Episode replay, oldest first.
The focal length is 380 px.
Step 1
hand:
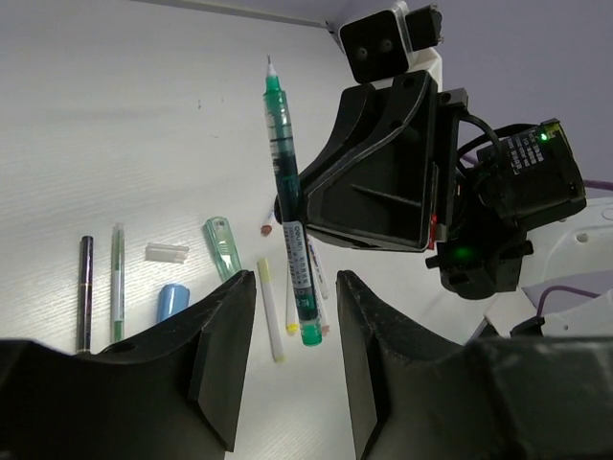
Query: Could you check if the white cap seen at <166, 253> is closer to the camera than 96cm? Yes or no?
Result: Yes
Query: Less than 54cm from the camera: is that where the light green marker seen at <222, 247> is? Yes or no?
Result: Yes
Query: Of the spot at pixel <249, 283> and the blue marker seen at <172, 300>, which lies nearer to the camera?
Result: That's the spot at pixel <249, 283>.
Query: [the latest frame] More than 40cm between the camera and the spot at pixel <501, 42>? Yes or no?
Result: Yes
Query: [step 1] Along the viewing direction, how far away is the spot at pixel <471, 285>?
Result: Its depth is about 31.5cm.
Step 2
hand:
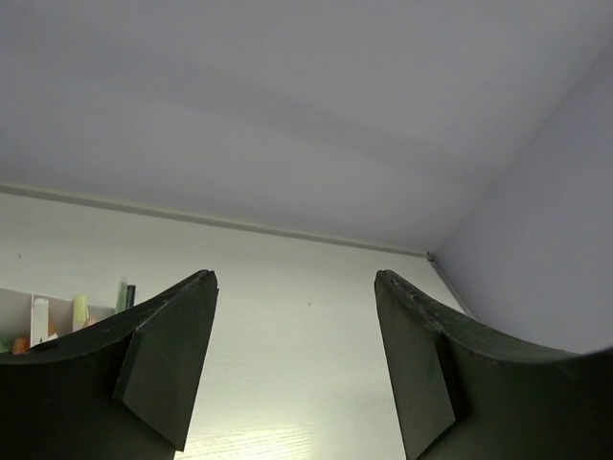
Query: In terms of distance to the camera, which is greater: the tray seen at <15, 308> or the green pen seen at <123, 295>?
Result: It would be the green pen.
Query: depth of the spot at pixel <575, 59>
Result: I'd say 78.7cm.
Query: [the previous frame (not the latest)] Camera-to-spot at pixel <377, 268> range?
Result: It's about 57.6cm away.
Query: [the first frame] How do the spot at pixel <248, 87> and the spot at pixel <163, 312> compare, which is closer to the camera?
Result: That would be the spot at pixel <163, 312>.
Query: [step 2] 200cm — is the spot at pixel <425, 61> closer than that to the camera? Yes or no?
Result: Yes
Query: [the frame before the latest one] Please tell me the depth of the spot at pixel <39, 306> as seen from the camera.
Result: Somewhere near 30.6cm.
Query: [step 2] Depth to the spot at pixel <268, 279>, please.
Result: It's about 69.5cm away.
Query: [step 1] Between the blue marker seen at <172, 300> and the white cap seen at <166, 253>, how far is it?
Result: Best guess: 5.7cm.
